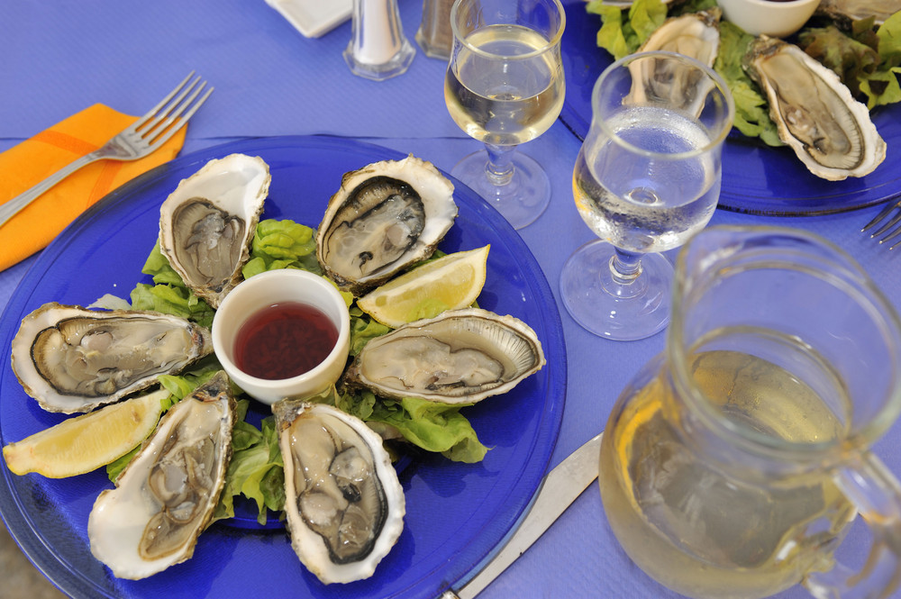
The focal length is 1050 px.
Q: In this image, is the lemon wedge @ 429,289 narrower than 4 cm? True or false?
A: true
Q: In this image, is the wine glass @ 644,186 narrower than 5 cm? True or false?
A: false
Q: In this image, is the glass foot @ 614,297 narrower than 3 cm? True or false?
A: false
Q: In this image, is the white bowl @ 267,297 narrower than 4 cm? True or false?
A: false
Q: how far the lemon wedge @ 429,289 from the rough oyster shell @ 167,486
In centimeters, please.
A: 15.2 cm
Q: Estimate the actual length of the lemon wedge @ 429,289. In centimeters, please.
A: 6.2 cm
